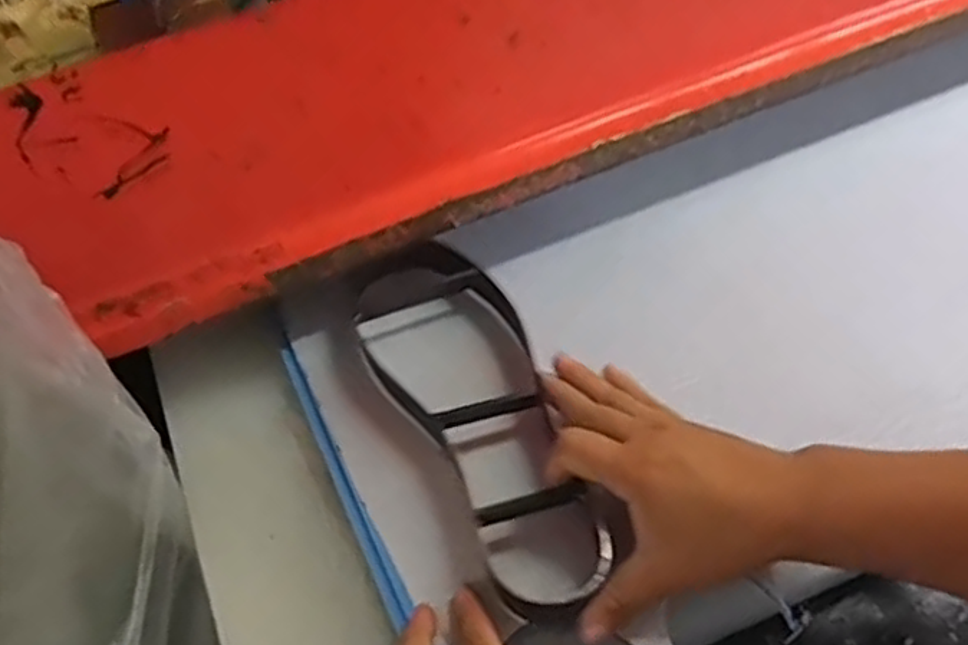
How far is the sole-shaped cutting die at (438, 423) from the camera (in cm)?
49.6
